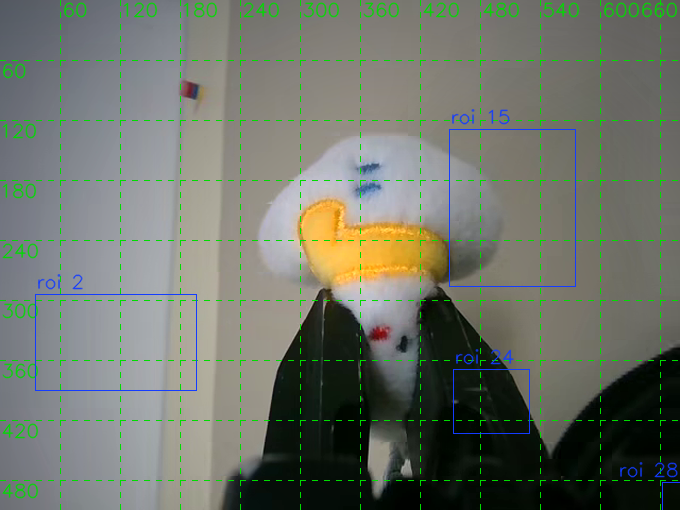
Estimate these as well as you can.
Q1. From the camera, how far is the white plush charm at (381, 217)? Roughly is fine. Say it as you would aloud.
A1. Seventy-five millimetres

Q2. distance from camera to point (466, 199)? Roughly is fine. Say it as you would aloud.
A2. Eighty millimetres

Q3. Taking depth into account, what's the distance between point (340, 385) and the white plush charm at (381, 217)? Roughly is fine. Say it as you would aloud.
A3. Thirty millimetres

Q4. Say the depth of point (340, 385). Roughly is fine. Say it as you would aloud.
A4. Sixty-one millimetres

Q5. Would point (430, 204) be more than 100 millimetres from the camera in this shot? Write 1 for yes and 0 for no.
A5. 0

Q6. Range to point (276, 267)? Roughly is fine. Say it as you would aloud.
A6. Ninety-four millimetres

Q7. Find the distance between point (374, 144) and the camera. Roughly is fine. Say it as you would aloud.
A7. Eighty-two millimetres

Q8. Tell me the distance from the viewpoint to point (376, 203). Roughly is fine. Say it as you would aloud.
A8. Seventy-five millimetres

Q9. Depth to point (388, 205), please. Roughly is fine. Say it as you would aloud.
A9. Seventy-five millimetres

